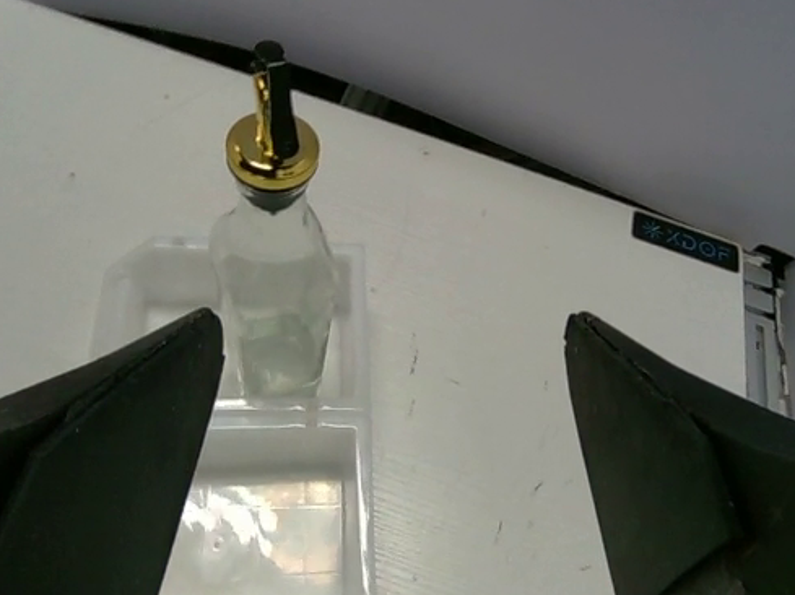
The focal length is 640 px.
In the photo, the white tray at [273, 547] is found to the left of the gripper.
Looking down the gripper's axis, the fingertips are behind the white tray at [273, 547] by 2.8 centimeters.
